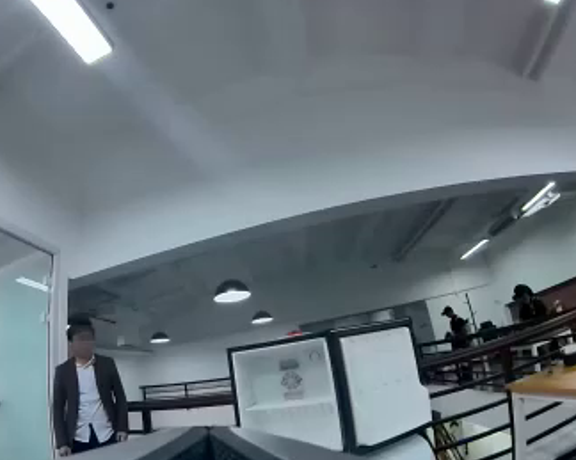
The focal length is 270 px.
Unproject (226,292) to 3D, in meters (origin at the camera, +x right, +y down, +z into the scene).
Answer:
(-0.768, 0.787, 3.335)

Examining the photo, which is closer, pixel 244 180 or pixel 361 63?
pixel 244 180

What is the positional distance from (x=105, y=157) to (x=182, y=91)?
1.06 meters

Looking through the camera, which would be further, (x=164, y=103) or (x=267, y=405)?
(x=164, y=103)

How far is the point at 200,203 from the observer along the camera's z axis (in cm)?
210.1

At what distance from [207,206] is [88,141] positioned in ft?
5.28

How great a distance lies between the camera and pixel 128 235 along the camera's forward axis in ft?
6.64

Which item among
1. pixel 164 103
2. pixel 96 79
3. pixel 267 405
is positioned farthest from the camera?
pixel 164 103

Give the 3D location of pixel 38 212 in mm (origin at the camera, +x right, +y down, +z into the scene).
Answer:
(-2051, -275, 1689)

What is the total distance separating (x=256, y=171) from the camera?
7.177ft

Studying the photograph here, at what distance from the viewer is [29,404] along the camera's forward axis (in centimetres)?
109.4

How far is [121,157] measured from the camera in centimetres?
244.7

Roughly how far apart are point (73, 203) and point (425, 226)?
5.16 m

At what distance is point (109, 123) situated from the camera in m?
2.29

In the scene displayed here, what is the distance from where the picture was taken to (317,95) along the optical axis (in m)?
2.52

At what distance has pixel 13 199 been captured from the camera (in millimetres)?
1458

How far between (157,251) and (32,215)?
115.2 cm
